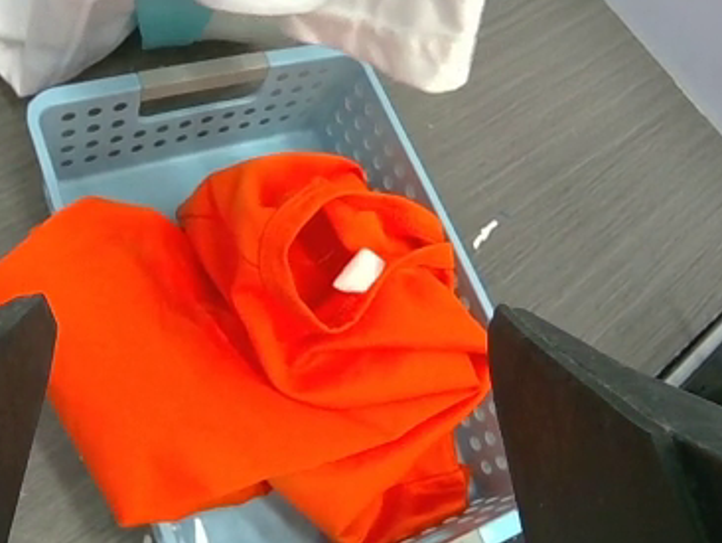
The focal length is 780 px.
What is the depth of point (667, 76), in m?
0.691
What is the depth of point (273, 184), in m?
0.376
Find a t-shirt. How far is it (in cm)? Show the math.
Pixel: (300, 348)
Opposite edges: (185, 200), (324, 534)
Span in the image = √((324 - 185)² + (534 - 200)²) = 362 px
Physical span ≈ 18.5 cm
Distance = focal length × physical span / span in the image = 780 × 18.5 / 362 = 39.9 cm
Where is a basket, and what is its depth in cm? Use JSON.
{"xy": [223, 79], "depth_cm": 45.1}
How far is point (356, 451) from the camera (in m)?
0.372
